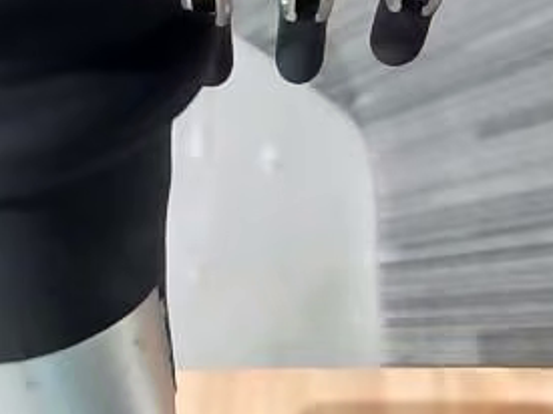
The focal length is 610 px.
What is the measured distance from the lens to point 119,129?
5.1cm

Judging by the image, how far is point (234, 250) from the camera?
0.714 m

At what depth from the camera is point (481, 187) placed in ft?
2.554

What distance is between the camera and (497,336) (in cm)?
73.5

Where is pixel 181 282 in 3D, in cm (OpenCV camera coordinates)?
(-10.1, 7.9, 64.2)

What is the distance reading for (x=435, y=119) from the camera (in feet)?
2.763

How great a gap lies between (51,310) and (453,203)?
787 millimetres

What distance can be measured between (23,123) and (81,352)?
0.023m

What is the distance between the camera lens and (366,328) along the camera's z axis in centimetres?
86.4

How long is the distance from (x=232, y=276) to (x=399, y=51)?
0.549 meters

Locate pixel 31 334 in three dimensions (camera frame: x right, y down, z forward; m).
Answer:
(-0.023, 0.012, 0.055)

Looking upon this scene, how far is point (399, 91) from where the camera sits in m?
0.892

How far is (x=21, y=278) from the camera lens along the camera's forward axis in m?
0.053

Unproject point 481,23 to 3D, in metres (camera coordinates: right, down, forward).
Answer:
(0.271, -0.246, 0.813)

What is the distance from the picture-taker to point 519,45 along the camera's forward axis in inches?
30.26
